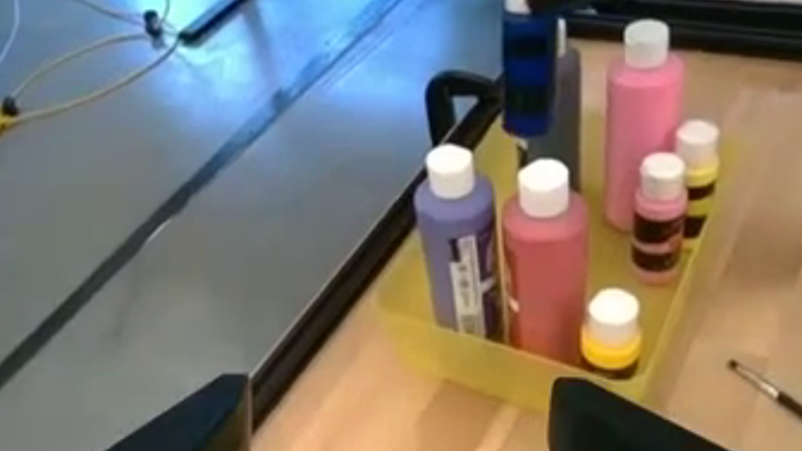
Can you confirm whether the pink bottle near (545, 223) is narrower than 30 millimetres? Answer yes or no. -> No
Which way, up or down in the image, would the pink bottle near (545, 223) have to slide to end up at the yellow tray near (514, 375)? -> down
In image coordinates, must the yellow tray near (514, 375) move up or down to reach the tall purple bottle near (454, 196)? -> up
